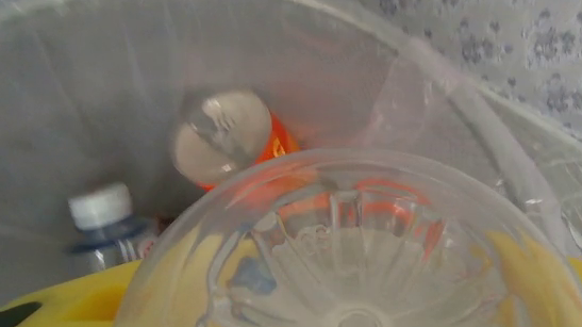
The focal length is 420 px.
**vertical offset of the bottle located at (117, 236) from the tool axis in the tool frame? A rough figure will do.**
4in down

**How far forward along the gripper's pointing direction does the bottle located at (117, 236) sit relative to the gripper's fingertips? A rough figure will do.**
5in

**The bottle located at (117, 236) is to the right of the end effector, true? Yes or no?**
No

